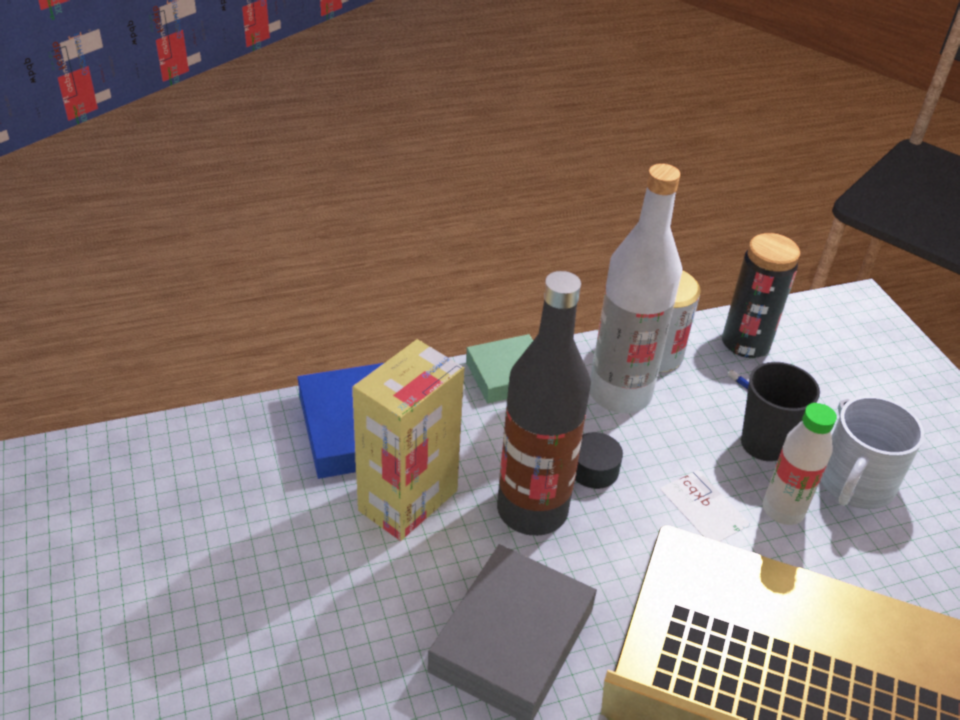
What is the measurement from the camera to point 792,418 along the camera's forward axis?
3.571 feet

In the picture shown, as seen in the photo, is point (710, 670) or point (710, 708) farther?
point (710, 670)

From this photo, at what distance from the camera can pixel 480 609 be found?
94.5cm

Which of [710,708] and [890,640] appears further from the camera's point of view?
[890,640]

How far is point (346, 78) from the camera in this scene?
3472 millimetres

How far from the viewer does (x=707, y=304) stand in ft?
8.810

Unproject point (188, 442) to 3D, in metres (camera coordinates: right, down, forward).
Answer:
(-0.318, 0.090, 1.125)

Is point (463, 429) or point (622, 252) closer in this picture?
point (622, 252)

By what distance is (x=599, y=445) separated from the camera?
1.112 meters

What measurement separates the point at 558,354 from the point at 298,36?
3.079 metres

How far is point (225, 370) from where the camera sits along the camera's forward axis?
2414mm

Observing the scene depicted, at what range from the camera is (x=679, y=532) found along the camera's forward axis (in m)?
1.054

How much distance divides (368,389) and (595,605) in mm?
305

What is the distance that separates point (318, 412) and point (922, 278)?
2203mm

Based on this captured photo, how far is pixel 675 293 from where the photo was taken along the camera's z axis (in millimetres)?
1095

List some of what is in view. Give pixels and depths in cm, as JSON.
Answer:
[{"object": "box", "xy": [407, 437], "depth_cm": 94.7}, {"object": "card", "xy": [705, 506], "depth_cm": 109.5}]

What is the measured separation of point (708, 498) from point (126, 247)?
2.064m

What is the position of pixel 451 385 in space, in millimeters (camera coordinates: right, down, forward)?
(-27, 24, 968)
